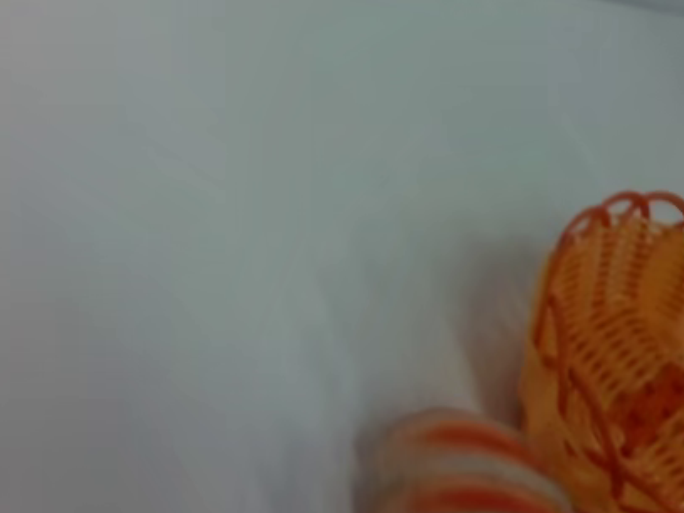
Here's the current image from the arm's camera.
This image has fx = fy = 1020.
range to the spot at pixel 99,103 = 12.5 inches
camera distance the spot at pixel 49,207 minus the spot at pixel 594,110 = -10.5 inches
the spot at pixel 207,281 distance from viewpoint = 11.8 inches
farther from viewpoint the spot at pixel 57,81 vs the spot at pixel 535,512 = The spot at pixel 57,81
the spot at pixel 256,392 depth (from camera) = 11.2 inches
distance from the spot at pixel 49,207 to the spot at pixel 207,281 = 2.0 inches
